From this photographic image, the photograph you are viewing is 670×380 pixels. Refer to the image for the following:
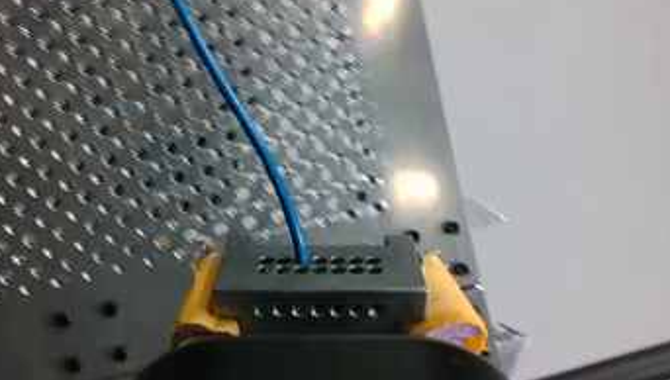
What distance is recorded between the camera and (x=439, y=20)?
429 mm

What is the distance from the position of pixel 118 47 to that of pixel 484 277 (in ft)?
1.006

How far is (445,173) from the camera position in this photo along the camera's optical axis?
1.387 feet

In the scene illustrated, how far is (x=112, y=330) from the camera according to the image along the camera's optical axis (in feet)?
1.260

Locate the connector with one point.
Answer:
(320, 281)

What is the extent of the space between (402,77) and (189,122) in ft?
0.495

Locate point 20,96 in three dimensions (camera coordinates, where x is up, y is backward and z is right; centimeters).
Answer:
(6.0, -37.3, -20.2)

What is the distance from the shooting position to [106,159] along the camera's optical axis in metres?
0.385

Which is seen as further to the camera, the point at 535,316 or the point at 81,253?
the point at 535,316

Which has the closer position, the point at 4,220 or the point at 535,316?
the point at 4,220

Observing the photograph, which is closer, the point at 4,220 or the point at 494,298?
the point at 4,220

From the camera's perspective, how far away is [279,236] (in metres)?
0.403

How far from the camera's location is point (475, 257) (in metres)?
0.424

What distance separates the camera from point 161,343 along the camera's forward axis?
1.278 ft

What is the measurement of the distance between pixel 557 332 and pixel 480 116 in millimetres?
178

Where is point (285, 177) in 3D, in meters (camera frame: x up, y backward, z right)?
(0.009, -0.402, -0.034)

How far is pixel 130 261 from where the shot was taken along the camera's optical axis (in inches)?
15.19

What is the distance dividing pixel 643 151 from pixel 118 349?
411mm
